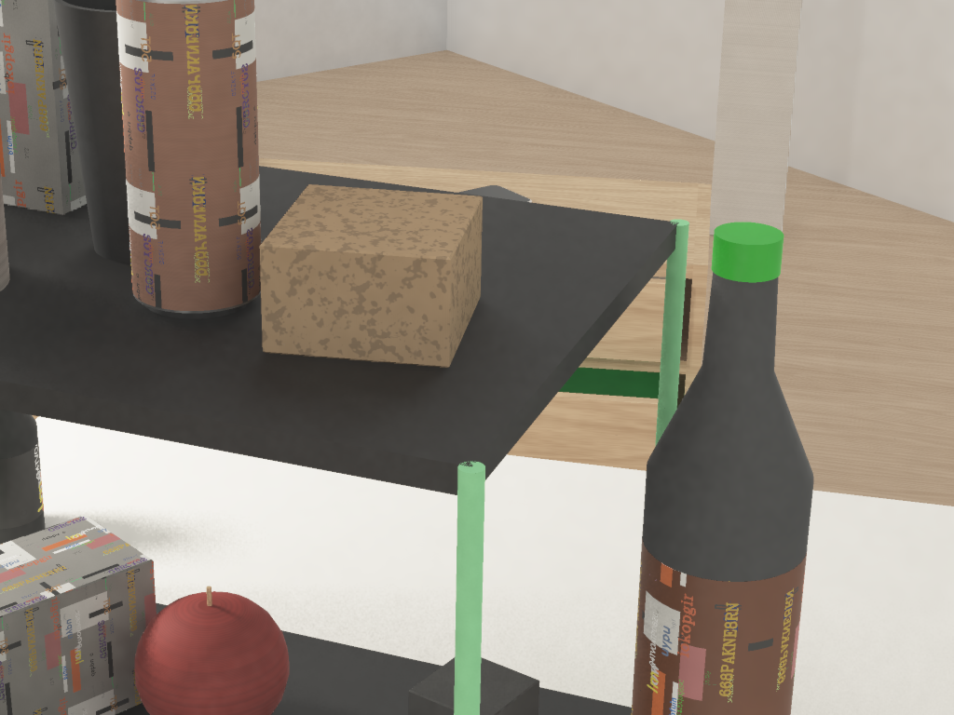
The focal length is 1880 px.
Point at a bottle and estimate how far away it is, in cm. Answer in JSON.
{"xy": [726, 511], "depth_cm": 82.4}
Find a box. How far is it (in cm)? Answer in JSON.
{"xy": [372, 275], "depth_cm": 70.8}
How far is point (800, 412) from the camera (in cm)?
282.1
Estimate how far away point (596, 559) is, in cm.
115.8
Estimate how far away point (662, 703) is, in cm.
87.6
